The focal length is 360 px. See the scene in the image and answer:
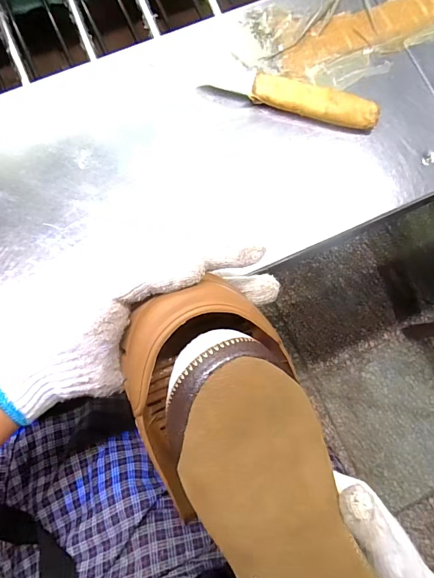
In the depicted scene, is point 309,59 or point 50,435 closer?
point 309,59

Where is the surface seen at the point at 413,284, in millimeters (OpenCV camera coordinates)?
(563, -13, 1041)

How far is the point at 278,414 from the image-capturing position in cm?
22.3

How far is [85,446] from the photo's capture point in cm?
37.6

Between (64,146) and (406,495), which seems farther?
(406,495)

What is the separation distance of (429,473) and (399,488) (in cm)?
9.2

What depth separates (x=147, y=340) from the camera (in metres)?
0.217

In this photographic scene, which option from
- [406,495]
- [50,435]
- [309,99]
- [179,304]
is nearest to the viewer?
[179,304]

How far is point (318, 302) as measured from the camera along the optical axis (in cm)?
103.2

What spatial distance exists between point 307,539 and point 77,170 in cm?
31.4

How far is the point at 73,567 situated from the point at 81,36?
1.649 feet

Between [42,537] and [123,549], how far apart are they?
0.074m

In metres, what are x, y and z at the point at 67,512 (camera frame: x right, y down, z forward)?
(-0.146, 0.218, 0.355)

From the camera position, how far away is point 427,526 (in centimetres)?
93.6

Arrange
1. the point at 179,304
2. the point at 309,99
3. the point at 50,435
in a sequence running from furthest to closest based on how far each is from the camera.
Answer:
the point at 50,435 > the point at 309,99 > the point at 179,304

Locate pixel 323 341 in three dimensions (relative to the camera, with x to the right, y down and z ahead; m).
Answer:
(0.295, 0.146, 1.012)

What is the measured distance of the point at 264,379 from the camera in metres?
0.219

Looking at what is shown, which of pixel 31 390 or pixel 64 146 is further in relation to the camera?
pixel 64 146

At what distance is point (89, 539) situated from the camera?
33.0 centimetres

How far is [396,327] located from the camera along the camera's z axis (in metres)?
1.017

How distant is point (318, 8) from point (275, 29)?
0.046 metres

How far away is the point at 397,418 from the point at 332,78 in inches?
36.41

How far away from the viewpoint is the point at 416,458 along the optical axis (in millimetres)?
965
